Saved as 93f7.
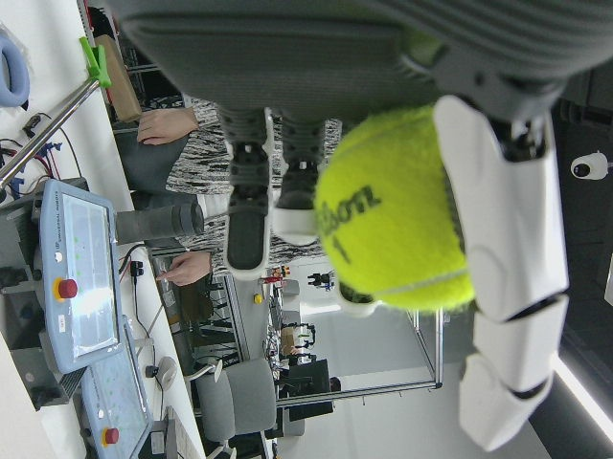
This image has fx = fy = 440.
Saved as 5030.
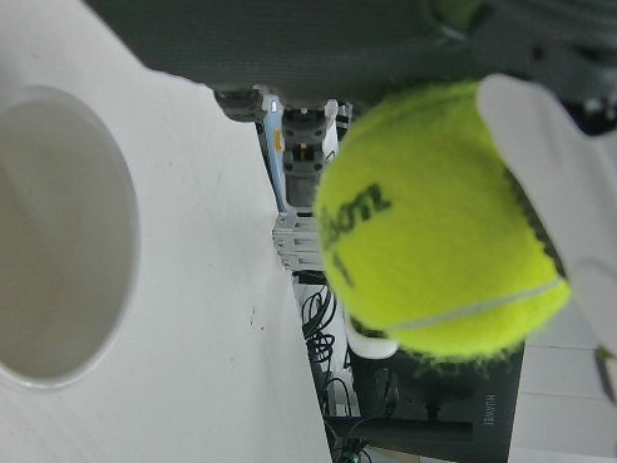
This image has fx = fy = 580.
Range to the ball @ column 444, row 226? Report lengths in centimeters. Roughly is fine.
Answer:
11 centimetres.
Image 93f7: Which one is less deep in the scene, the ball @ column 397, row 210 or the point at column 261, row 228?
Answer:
The ball @ column 397, row 210.
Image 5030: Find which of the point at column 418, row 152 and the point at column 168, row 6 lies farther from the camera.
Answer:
The point at column 418, row 152.
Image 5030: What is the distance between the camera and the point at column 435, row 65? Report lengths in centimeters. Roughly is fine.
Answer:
10 centimetres.
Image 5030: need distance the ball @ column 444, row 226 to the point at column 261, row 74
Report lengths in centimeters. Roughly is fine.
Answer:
4 centimetres.
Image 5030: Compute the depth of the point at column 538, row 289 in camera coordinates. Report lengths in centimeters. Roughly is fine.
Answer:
11 centimetres.
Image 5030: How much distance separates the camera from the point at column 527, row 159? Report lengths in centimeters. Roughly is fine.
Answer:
9 centimetres.
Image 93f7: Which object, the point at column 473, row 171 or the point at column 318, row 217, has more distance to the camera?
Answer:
The point at column 318, row 217.
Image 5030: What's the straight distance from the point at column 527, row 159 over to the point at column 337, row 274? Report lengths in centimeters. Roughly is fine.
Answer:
5 centimetres.
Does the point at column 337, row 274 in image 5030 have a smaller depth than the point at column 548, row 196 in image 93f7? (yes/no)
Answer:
No.
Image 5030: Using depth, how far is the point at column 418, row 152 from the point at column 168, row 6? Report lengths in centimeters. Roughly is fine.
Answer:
5 centimetres.
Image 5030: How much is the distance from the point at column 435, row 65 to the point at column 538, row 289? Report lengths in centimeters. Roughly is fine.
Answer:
5 centimetres.
